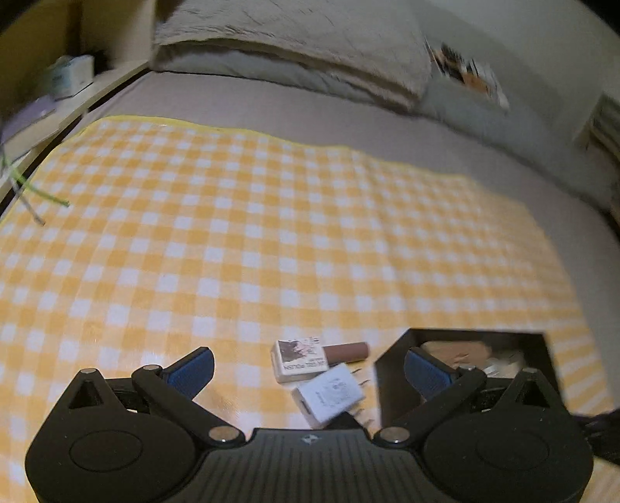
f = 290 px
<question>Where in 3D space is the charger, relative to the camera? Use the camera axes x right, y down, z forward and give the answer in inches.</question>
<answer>[0.6, 3.3, 8.3]</answer>
